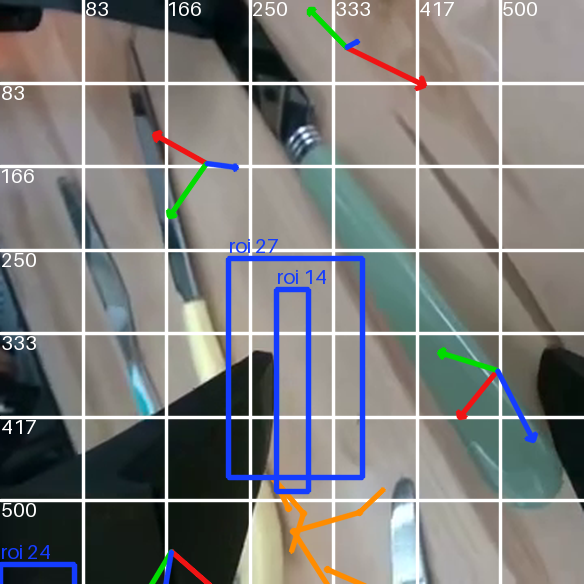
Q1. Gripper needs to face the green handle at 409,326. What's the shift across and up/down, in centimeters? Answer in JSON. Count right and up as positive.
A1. {"right_cm": -0.2, "up_cm": 1.0}

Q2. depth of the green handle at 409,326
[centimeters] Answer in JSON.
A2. {"answer_cm": 10.9}

